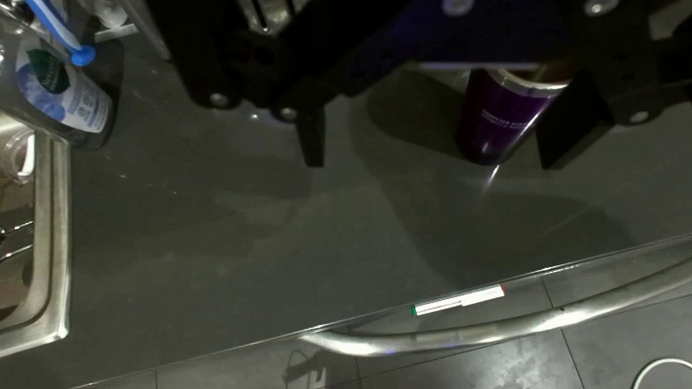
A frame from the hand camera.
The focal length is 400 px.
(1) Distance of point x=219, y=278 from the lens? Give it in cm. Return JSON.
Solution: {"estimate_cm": 30.6}
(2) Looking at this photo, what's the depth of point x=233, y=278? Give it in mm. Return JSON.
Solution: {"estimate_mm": 305}
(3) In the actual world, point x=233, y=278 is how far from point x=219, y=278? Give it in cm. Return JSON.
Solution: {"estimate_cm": 1.2}
